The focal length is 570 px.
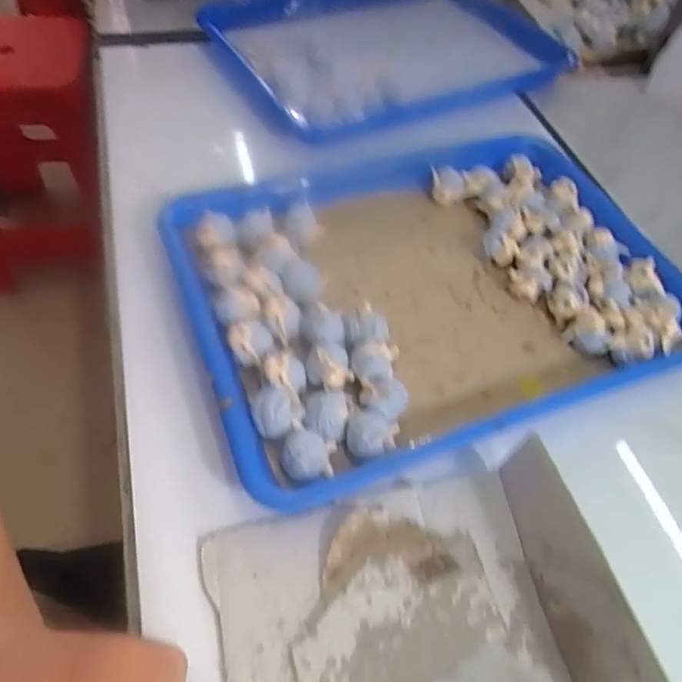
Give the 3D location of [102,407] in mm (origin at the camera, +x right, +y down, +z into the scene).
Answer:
(-664, 185, 1609)

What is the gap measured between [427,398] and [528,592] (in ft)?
0.406

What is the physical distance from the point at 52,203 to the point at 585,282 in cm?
152.5

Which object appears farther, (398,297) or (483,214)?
(483,214)

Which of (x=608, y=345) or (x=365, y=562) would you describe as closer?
(x=365, y=562)

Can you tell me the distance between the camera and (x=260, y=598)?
0.901ft

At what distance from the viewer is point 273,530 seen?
11.67 inches

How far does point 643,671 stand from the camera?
0.736 feet

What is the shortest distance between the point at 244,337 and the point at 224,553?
0.398 ft

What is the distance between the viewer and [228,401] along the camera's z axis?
0.311 meters

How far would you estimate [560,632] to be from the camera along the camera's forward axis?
269 mm

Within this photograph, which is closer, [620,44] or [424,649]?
[424,649]

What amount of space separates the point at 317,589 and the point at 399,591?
1.59 inches

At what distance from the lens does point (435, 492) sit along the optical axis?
0.314 meters

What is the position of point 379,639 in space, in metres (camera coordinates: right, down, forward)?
(0.018, 0.139, 0.263)

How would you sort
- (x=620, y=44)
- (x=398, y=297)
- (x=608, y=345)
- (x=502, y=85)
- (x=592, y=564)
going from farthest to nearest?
(x=620, y=44), (x=502, y=85), (x=398, y=297), (x=608, y=345), (x=592, y=564)

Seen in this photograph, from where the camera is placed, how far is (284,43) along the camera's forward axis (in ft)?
1.900

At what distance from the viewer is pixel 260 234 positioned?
39.9 cm

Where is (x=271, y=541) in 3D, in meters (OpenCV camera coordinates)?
(-0.035, 0.103, 0.291)

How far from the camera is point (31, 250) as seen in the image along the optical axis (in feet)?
4.642

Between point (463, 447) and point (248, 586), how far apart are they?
0.134 metres

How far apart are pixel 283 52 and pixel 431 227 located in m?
0.263

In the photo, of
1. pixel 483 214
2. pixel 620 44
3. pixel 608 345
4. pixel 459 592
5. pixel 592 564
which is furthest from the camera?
pixel 620 44
